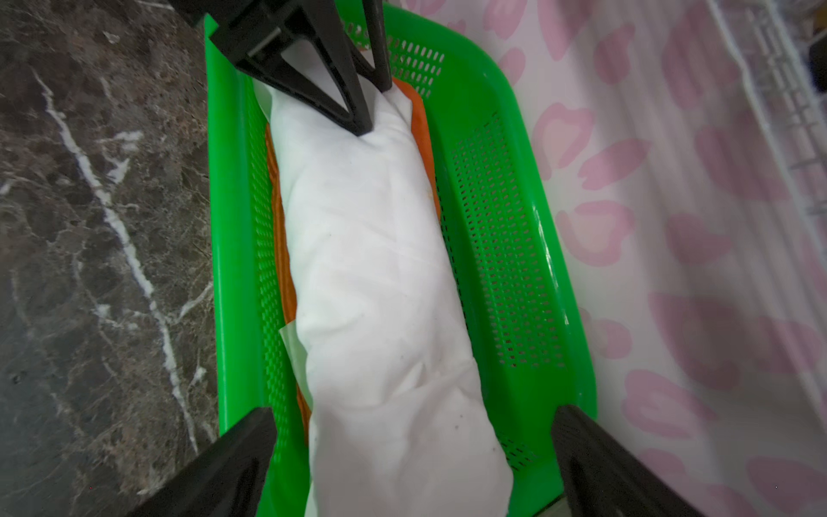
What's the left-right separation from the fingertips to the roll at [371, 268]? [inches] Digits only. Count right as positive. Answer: -0.8
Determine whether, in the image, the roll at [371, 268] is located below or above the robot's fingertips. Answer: above
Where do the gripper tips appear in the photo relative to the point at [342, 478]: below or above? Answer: above
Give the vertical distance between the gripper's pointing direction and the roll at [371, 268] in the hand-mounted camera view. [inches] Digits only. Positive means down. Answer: -0.7
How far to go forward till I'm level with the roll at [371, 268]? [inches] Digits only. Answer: 2.7
